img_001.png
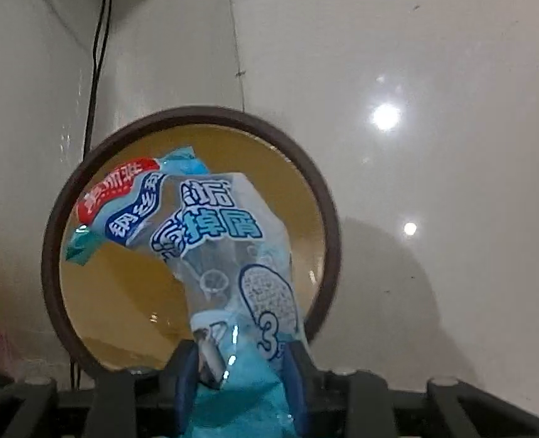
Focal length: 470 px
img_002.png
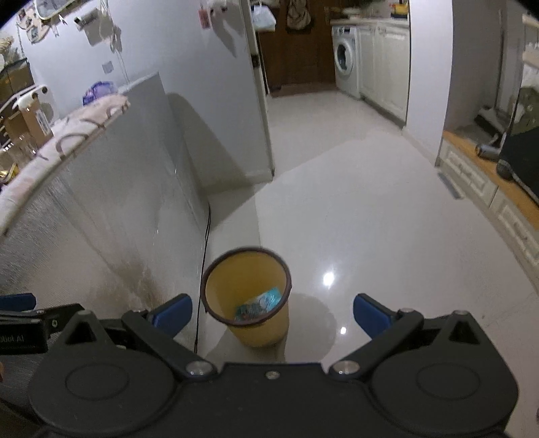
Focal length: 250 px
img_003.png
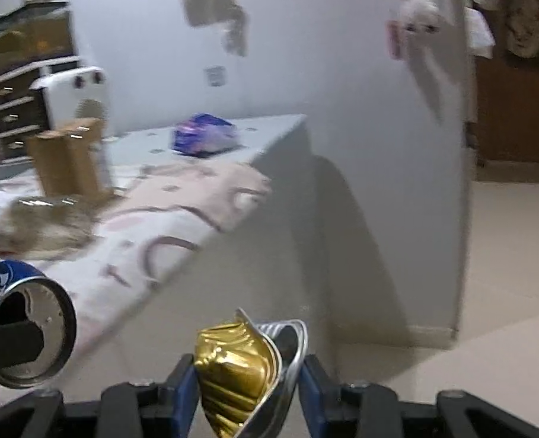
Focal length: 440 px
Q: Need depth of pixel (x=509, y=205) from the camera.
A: 232.6 cm.
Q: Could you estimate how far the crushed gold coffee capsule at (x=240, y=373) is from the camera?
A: 12.5 cm.
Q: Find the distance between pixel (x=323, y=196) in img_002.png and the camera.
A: 128.2 cm.
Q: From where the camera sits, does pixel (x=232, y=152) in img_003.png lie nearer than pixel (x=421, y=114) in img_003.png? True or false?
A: True.
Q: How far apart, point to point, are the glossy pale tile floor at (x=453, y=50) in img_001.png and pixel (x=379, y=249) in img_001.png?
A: 36.6 cm.
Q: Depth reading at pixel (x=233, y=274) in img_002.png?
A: 78.0 cm.
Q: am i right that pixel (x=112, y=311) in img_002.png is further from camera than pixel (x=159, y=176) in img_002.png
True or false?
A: False.
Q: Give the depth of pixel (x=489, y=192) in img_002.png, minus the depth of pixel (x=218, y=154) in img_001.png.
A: 51.7 cm.
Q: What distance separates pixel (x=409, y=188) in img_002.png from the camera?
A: 124.1 cm.
